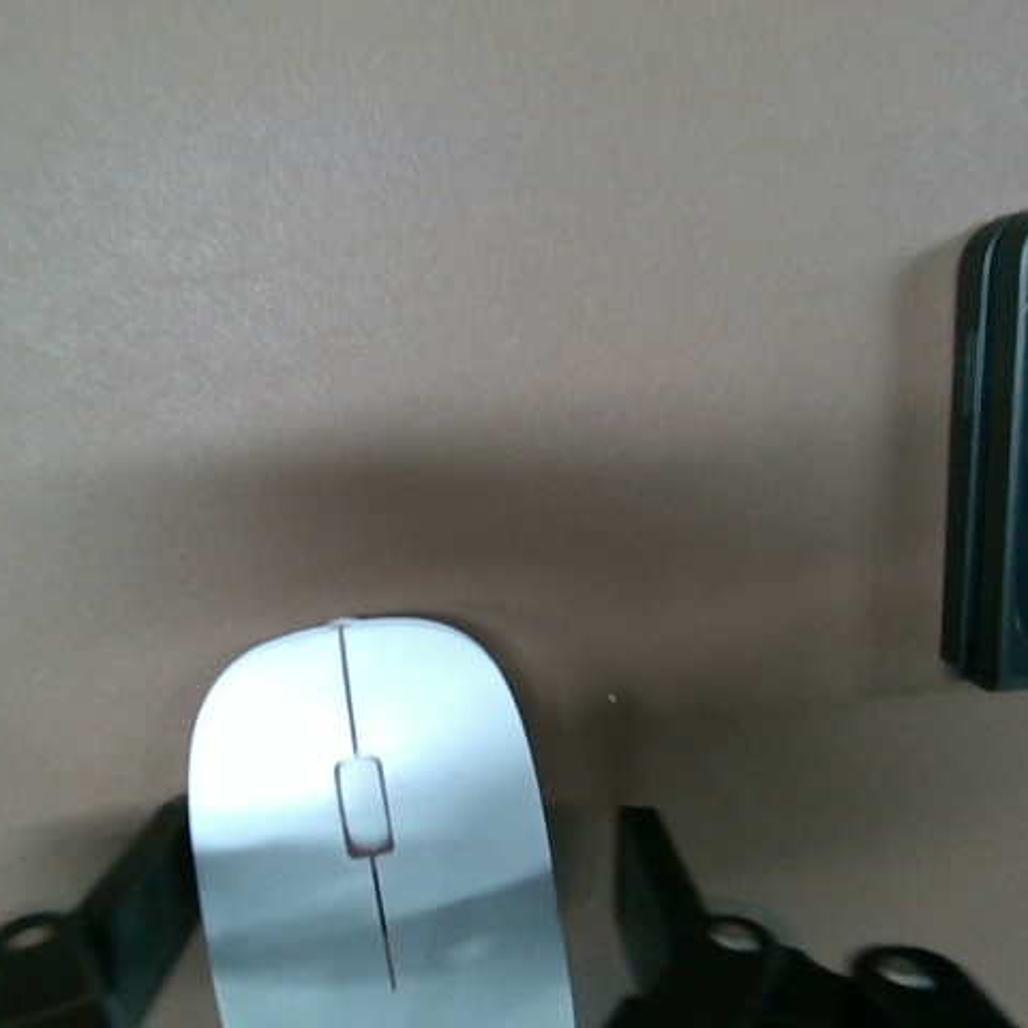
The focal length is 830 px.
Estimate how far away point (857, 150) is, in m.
0.134
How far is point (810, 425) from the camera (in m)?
0.142
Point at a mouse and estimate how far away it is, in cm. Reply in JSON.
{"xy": [365, 812], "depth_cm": 13.1}
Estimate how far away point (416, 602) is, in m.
0.143
